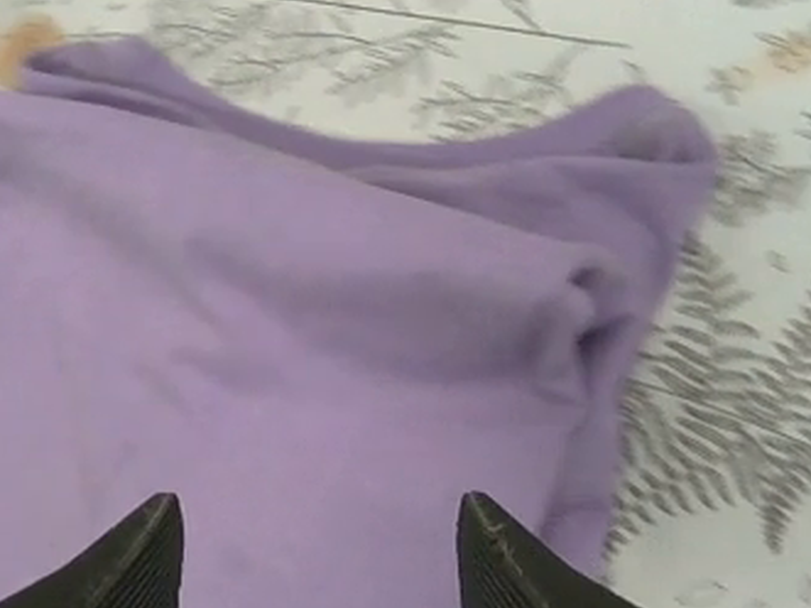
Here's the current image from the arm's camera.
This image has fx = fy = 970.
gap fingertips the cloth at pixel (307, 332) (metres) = 0.12
